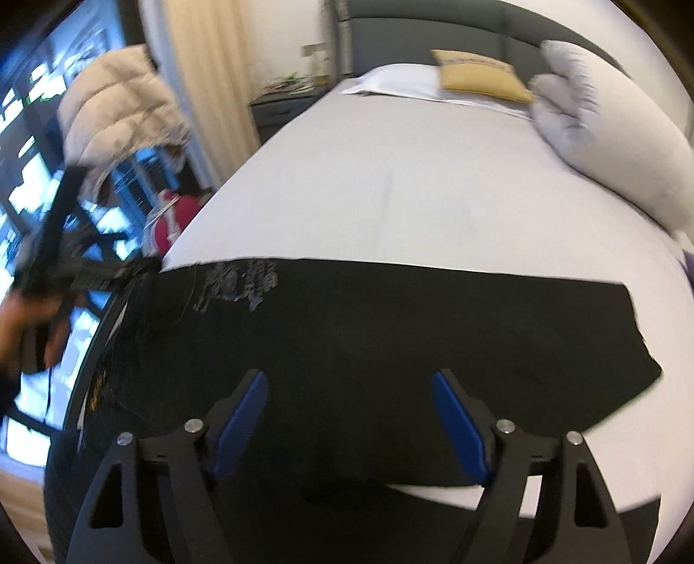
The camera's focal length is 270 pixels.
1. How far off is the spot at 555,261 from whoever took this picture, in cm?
approx. 28.6 centimeters
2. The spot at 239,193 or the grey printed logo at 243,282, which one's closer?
the grey printed logo at 243,282
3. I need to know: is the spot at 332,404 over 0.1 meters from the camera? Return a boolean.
true
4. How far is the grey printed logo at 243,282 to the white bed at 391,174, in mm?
approx. 307 millimeters
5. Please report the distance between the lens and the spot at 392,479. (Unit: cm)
approx. 16.8 centimeters
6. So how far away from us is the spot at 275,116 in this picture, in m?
approx. 1.266 meters
